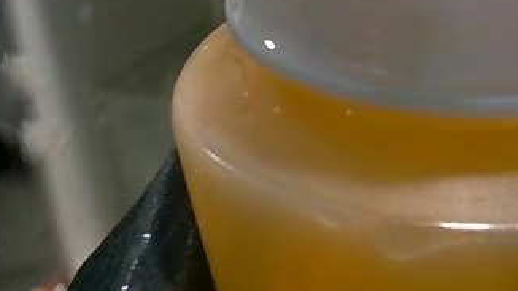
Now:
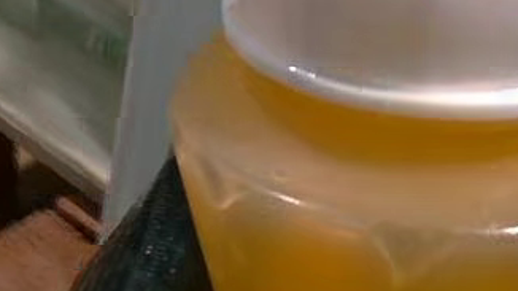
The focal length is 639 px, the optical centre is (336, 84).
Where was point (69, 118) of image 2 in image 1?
out of view
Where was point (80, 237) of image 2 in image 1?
out of view
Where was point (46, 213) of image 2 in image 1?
out of view
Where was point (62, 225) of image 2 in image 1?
out of view
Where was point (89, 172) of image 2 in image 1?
out of view
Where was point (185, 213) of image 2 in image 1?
on the gripper
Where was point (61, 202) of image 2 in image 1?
out of view
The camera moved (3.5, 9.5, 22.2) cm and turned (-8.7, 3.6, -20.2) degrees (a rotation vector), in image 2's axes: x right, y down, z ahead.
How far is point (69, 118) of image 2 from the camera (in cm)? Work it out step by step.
Same point in image 1: out of view, so can't triangulate
Estimated depth ≈ 52.9 cm
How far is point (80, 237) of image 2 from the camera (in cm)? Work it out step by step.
Same point in image 1: out of view, so can't triangulate
Estimated depth ≈ 49.9 cm
